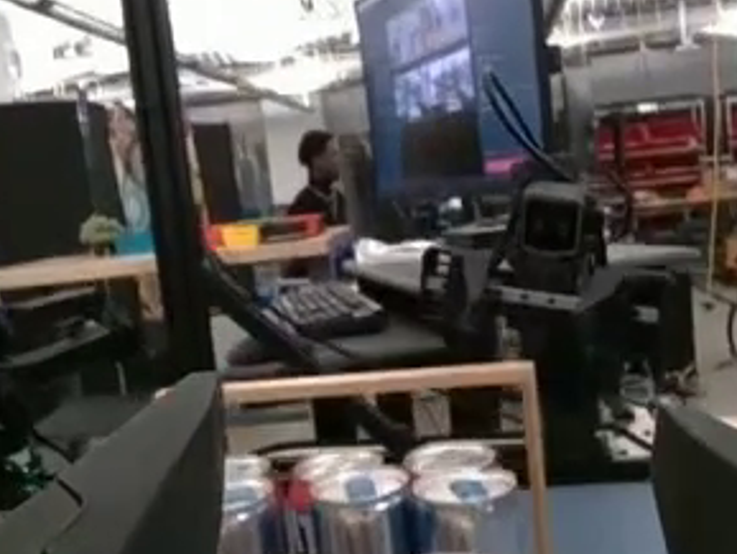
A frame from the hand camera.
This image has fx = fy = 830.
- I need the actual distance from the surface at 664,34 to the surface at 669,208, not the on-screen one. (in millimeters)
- 1183 mm.
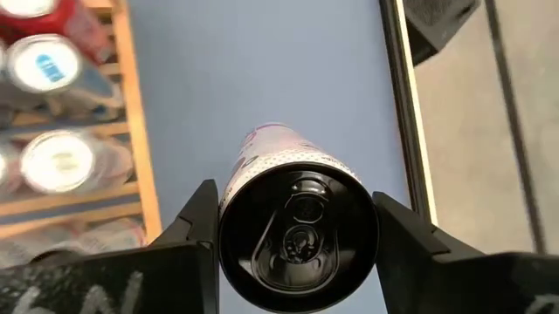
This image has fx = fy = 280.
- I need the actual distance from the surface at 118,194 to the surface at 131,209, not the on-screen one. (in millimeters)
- 26 mm.
